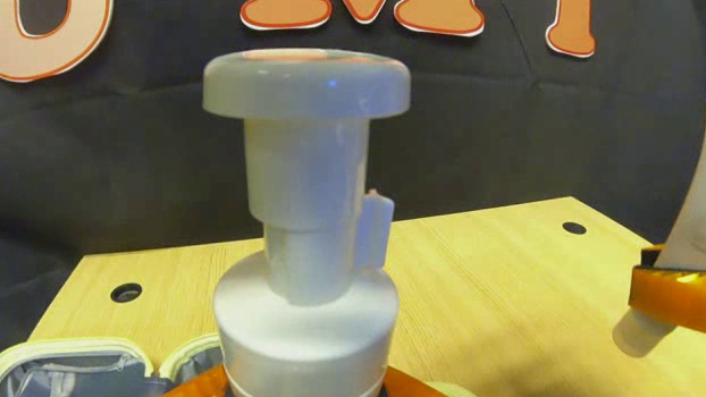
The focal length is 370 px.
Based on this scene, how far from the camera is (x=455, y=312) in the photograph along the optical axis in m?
0.477

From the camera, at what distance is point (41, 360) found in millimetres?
279

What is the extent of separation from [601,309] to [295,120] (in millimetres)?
593

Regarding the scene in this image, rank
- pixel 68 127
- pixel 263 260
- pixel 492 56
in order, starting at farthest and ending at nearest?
pixel 492 56
pixel 68 127
pixel 263 260

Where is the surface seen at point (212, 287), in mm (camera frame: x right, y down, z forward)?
(-228, 166, 548)

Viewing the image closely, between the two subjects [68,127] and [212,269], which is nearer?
[68,127]

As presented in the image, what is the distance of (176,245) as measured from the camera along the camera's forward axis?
25.24 inches

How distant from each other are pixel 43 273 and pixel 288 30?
2.466 feet

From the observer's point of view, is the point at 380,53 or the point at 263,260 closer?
the point at 263,260

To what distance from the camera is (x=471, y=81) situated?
0.598m

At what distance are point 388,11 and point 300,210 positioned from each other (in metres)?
0.553

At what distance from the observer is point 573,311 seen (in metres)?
0.449

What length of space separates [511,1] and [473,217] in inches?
19.71

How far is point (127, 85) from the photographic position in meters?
0.451

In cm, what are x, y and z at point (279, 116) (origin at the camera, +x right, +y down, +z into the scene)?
(-1.2, -1.6, 6.1)

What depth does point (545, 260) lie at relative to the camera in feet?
1.899

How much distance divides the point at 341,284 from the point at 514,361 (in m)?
0.415

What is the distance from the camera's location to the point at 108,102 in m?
0.454

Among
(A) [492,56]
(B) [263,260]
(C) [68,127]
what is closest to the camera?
(B) [263,260]

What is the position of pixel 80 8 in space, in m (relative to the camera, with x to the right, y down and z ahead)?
(-0.382, -0.330, 0.347)

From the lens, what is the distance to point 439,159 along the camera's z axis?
0.662 meters

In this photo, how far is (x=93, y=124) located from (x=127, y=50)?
0.484 feet

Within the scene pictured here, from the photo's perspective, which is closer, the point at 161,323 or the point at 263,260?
the point at 263,260
